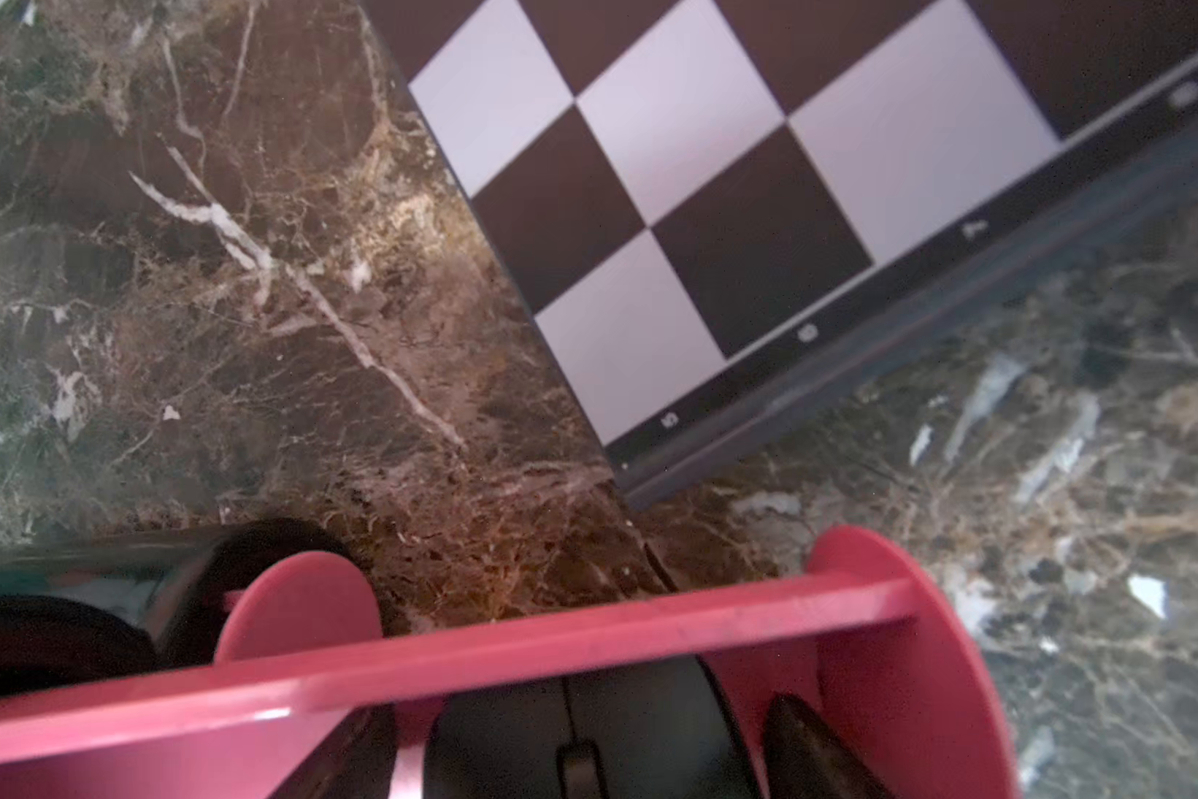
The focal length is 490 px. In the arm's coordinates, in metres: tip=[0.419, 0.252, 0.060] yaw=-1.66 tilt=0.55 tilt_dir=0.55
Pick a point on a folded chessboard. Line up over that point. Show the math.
Folded chessboard: pixel (754, 175)
Going straight down, the gripper lands at: (578, 718)
Error right in the picture ~ 0.030 m
Error up in the picture ~ 0.094 m
Picture right, in the arm's axes = (cos(yaw), sin(yaw)) = (cos(-1.66), sin(-1.66)) = (-0.089, -0.996)
Picture up, in the arm's axes = (-sin(yaw), cos(yaw)) = (0.996, -0.089)
Move = error right * picture right + error up * picture up = 0.030 * (-0.089, -0.996) + 0.094 * (0.996, -0.089) = (0.091, -0.038) m
Goal = tip + move = (0.419, 0.252) + (0.091, -0.038) = (0.510, 0.214) m
Length of the move = sqrt(0.091**2 + (-0.038)**2) = 0.099 m
Lined up before the move (within 0.02 m)? 0.099 >= 0.02, so no
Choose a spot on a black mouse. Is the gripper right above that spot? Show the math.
Black mouse: pixel (603, 784)
Going straight down, the gripper lands at: (578, 718)
Error right in the picture ~ 0.010 m
Error up in the picture ~ 0.002 m
Picture right, in the arm's axes = (cos(yaw), sin(yaw)) = (cos(-1.66), sin(-1.66)) = (-0.089, -0.996)
Picture up, in the arm's axes = (-sin(yaw), cos(yaw)) = (0.996, -0.089)
Move = error right * picture right + error up * picture up = 0.010 * (-0.089, -0.996) + 0.002 * (0.996, -0.089) = (0.001, -0.010) m
Goal = tip + move = (0.419, 0.252) + (0.001, -0.010) = (0.420, 0.242) m
Length of the move = sqrt(0.001**2 + (-0.010)**2) = 0.010 m
Lined up (within 0.02 m)? 0.010 < 0.02, so yes
